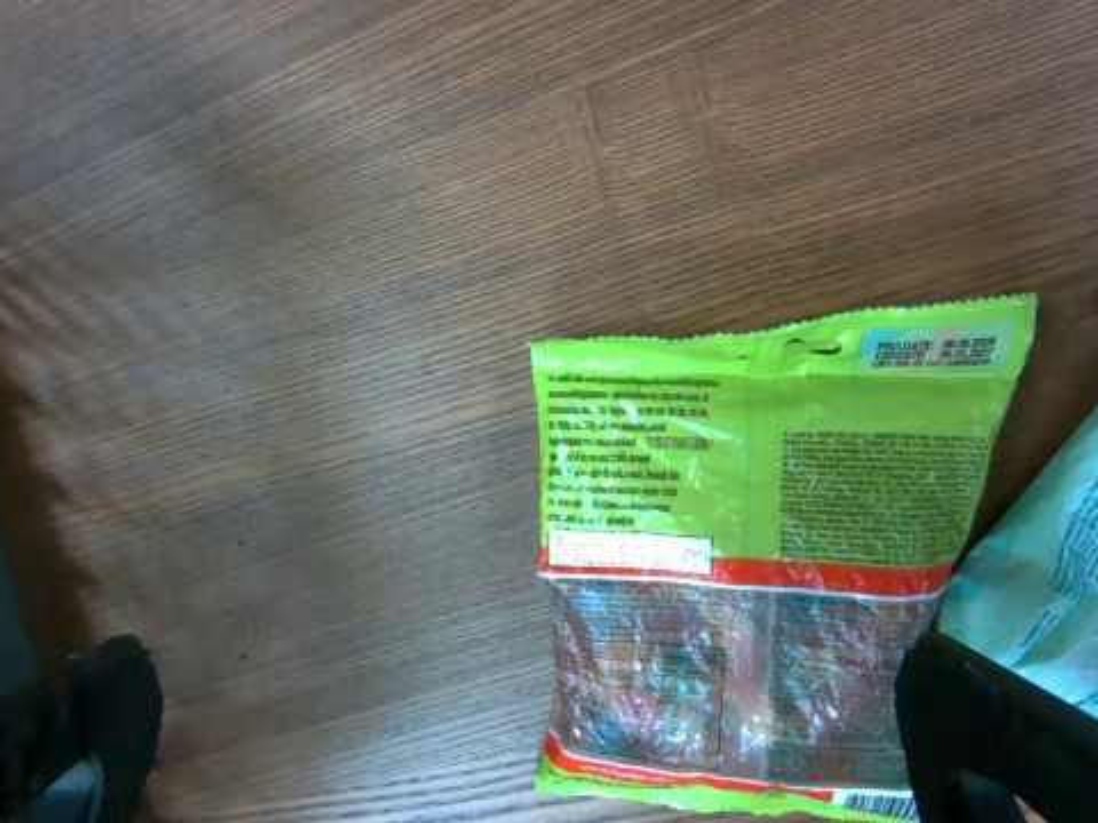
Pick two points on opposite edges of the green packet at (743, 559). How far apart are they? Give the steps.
Actual size ≈ 12.3 cm
Edges: (542, 563), (956, 556)
Apparent size = √((956 - 542)² + (563 - 556)²) = 414 px
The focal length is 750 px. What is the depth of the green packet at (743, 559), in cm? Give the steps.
Distance = focal length · actual size / apparent size = 750 · 12.3 / 414 = 22.3 cm
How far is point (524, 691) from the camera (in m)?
0.269
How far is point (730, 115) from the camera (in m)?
0.236
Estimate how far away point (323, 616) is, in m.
0.276
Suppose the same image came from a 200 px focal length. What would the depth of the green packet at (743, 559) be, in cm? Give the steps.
Distance = focal length · actual size / apparent size = 200 · 12.3 / 414 = 5.9 cm
